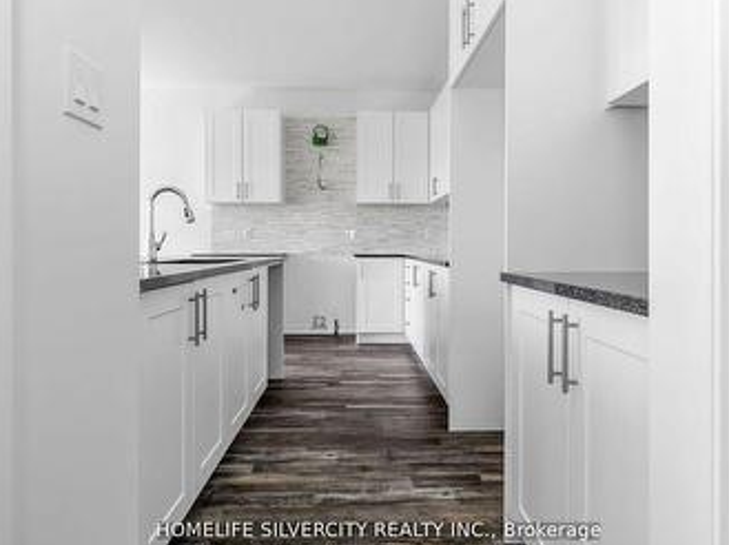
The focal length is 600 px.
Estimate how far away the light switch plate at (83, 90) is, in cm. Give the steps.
Edge pixels: (69, 48), (101, 131)
Actual size ≈ 14.4 cm
Apparent size = √((101 - 69)² + (131 - 48)²) = 89 px
Depth = focal length × actual size / apparent size = 600 × 14.4 / 89 = 97.1 cm
